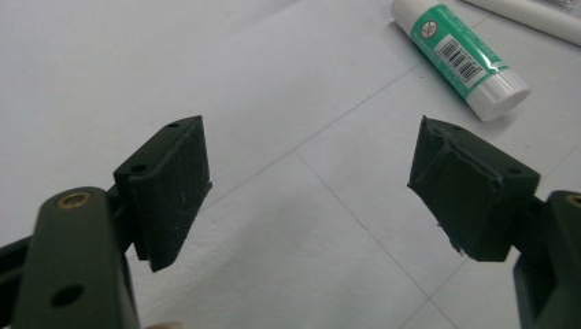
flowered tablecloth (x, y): not found
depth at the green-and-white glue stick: 16 cm
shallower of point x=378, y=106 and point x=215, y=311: point x=215, y=311
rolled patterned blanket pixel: can't see any rolled patterned blanket
